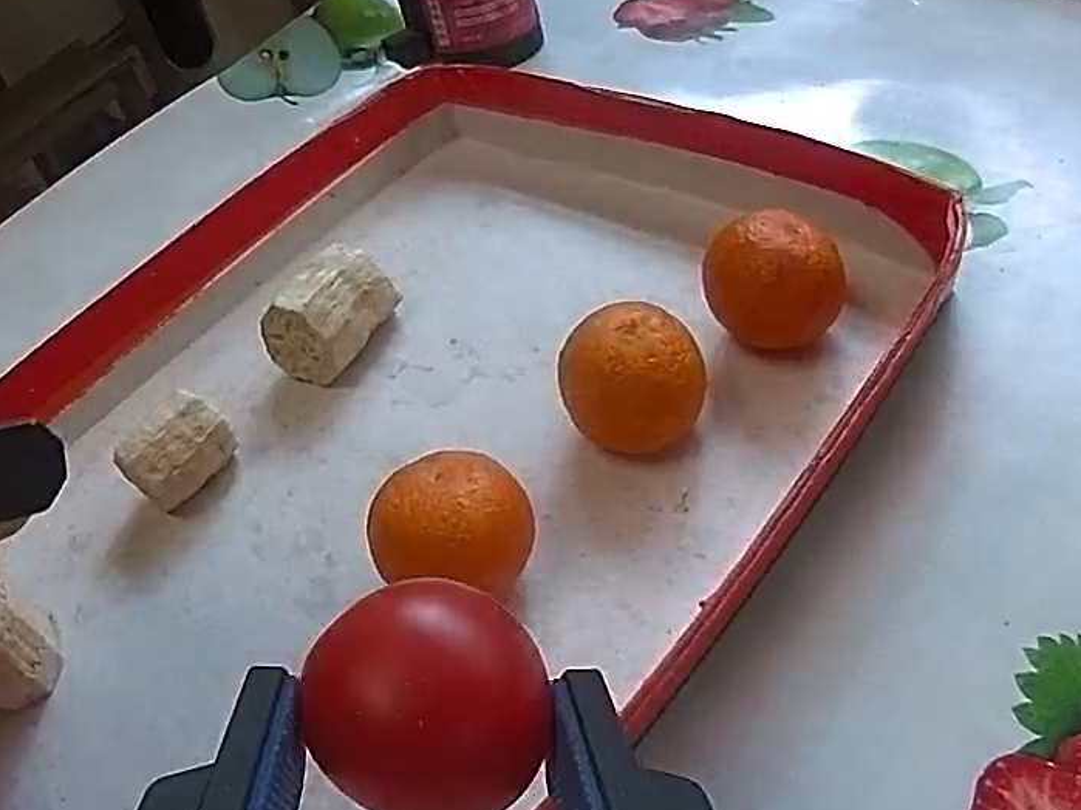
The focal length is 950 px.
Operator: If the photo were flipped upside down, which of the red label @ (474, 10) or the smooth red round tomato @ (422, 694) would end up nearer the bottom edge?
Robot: The red label
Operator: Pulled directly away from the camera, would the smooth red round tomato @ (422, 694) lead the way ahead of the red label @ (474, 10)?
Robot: No
